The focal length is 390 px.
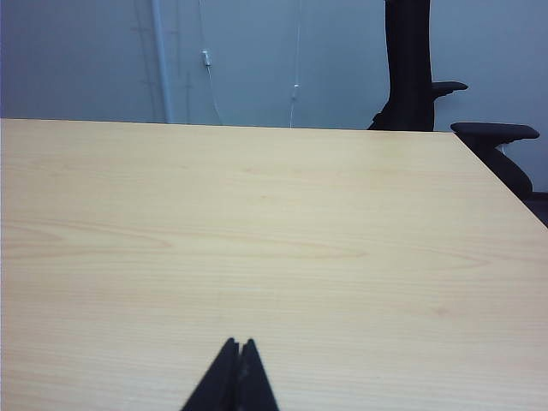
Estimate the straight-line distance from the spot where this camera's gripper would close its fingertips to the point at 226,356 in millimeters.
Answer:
8

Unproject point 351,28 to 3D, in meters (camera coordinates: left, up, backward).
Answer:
(-0.326, 0.790, -1.759)

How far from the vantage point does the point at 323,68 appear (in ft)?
6.074

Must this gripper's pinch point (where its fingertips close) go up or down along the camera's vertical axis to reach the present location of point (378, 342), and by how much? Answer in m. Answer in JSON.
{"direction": "down", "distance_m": 0.065}

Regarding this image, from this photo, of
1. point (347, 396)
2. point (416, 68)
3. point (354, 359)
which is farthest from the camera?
point (416, 68)

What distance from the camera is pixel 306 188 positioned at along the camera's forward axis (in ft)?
1.660

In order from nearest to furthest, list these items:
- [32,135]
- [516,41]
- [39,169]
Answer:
1. [39,169]
2. [32,135]
3. [516,41]

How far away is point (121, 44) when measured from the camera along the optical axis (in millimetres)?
1849

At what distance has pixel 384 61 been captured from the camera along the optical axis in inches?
71.46

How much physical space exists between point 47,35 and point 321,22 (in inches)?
50.52

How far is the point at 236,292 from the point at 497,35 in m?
1.864

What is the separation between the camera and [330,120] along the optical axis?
195.9 centimetres

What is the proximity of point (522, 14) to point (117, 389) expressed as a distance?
2.023 metres

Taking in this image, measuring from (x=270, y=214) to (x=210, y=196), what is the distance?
8.5cm

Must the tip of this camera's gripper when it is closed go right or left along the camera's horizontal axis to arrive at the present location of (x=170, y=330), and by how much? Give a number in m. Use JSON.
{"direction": "left", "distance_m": 0.073}

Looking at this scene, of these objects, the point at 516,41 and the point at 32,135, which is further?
the point at 516,41

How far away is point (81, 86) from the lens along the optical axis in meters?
1.948

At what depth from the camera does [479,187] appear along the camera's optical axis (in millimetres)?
518

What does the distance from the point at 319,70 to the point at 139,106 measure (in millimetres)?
927

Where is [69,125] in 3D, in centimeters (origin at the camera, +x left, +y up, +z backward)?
(37.9, 14.3, -71.0)

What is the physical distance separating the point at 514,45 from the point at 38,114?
2306 millimetres

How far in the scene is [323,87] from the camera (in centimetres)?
189.1

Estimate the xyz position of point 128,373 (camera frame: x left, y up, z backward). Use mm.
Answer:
(101, -114, -262)

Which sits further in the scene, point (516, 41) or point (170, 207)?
point (516, 41)

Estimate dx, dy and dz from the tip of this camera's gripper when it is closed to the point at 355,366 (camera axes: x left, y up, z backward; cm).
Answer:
(-6.2, -7.5, -17.5)

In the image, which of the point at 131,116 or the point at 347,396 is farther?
the point at 131,116

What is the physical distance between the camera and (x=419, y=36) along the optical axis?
3.808 feet
